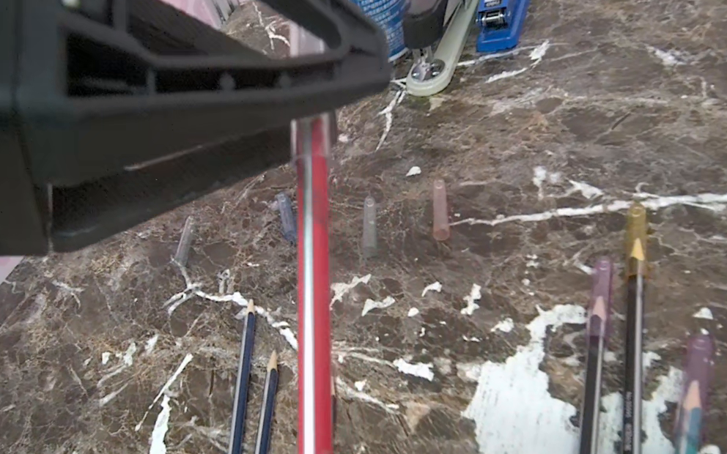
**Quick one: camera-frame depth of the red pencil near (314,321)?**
I'd estimate 4.1 in.

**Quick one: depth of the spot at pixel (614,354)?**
I'd estimate 9.8 in.

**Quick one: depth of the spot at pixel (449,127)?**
I'd estimate 15.5 in.

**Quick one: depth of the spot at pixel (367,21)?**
I'd estimate 4.6 in.

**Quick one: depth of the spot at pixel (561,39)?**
I'd estimate 16.6 in.

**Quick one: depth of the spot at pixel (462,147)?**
I'd estimate 14.7 in.

